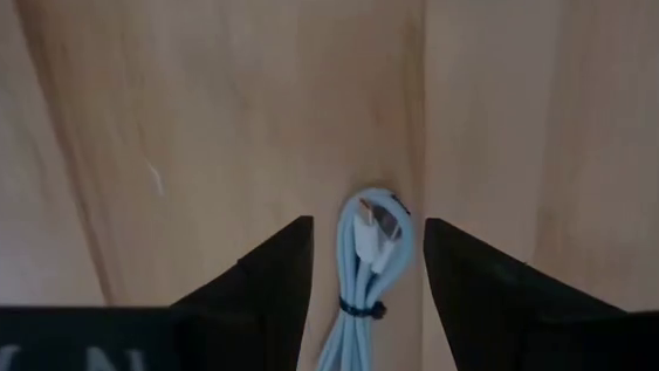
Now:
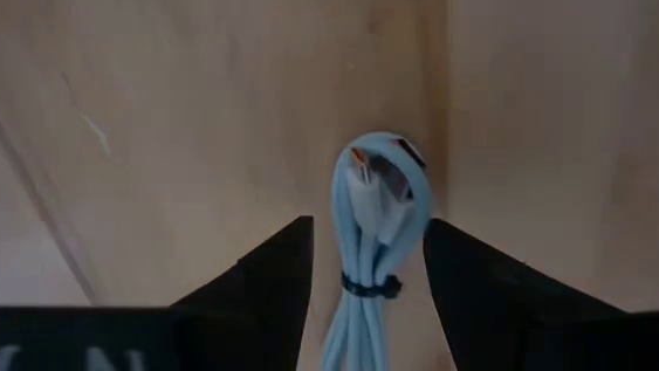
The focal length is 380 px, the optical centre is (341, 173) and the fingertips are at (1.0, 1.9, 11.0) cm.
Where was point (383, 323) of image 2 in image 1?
[370, 341]
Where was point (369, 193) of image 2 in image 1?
[369, 232]
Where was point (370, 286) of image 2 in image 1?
[362, 308]
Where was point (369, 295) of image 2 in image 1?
[361, 315]
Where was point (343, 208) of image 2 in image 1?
[347, 242]
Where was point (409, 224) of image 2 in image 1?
[397, 257]
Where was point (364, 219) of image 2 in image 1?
[364, 253]
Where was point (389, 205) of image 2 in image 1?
[383, 242]
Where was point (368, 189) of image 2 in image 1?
[369, 228]
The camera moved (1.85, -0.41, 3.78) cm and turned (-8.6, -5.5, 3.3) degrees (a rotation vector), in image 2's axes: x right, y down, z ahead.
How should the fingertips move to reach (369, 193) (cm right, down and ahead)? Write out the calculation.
Same point in image 1: (369, 232)
Lens distortion: small
Without the rotation = (369, 232) rotated by (8.6, 5.5, -3.3) degrees = (407, 172)
Disparity in x = 407 − 369 = 38 px
Pixels from centre = 407 − 341 = 66 px
Depth = (focal length × move right − pixels from centre × move ahead) / disparity = (380 × 1.85 − 66 × 3.78) / 38 = (703 − 249.48) / 38 = 453.52 / 38 = 11.9 cm
Right of the camera = (x − centre x) × depth / focal length = (369 − 341) × 11.9 / 380 = 0.9 cm
Down from the camera = (y − centre y) × depth / focal length = (193 − 173) × 11.9 / 380 = 0.6 cm
From the fingertips = (right, down, depth) − fingertips = (0.9, 0.6, 11.9) − (1.0, 1.9, 11.0) = (-0.1, -1.3, 0.9) cm
Is that point where the fingertips would close? maybe
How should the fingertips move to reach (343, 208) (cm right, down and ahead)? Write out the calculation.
Same point in image 1: (347, 242)
Lens distortion: small
Without the rotation = (347, 242) rotated by (8.6, 5.5, -3.3) degrees = (386, 183)
Disparity in x = 386 − 343 = 43 px
Pixels from centre = 386 − 341 = 45 px
Depth = (focal length × move right − pixels from centre × move ahead) / disparity = (380 × 1.85 − 45 × 3.78) / 43 = (703 − 170.1) / 43 = 532.9 / 43 = 12.4 cm
Right of the camera = (x − centre x) × depth / focal length = (343 − 341) × 12.4 / 380 = 0.1 cm
Down from the camera = (y − centre y) × depth / focal length = (208 − 173) × 12.4 / 380 = 1.1 cm
From the fingertips = (right, down, depth) − fingertips = (0.1, 1.1, 12.4) − (1.0, 1.9, 11.0) = (-0.9, -0.8, 1.4) cm
Is that point where the fingertips would close? no
